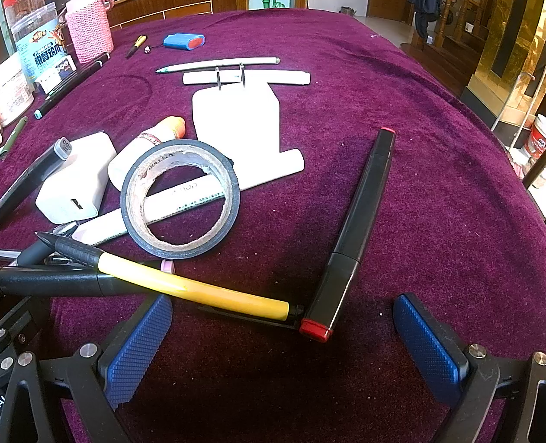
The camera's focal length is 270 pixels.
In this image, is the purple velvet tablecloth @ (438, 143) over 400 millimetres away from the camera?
No
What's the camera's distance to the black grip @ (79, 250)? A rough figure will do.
95 millimetres
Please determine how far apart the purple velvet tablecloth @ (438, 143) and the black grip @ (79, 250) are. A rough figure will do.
247 millimetres
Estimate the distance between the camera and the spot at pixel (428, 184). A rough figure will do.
153 millimetres
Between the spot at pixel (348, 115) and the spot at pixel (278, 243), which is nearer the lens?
The spot at pixel (278, 243)
